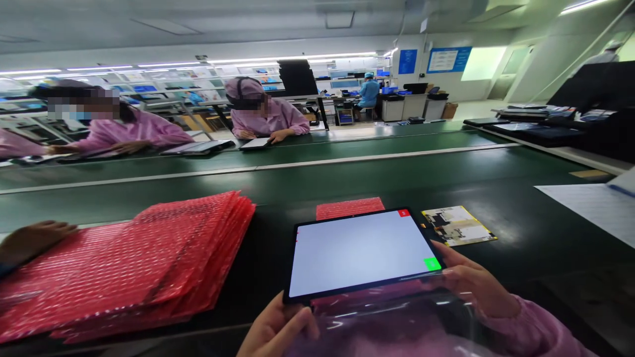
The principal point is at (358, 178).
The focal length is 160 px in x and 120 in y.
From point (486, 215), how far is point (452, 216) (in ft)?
3.315

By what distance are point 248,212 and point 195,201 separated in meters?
0.122

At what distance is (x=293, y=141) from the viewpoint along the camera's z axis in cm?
115.8

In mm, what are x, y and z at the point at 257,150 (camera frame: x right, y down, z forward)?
(-649, -239, 1014)

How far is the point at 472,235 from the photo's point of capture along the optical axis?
0.382 m

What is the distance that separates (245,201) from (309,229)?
0.835ft

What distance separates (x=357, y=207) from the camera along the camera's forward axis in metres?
0.472

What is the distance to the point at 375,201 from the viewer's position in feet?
1.608

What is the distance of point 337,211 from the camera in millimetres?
461

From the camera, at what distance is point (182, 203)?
0.397 meters

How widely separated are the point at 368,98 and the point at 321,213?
153.36 inches

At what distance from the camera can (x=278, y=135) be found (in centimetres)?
106.5

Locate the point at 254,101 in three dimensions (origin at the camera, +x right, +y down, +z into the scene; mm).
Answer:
(-667, -645, 1003)

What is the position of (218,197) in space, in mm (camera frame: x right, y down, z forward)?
(-362, 64, 406)

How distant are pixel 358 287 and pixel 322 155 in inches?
59.67

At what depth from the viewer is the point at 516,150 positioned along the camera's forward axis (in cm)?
88.6

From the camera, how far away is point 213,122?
3.932 metres
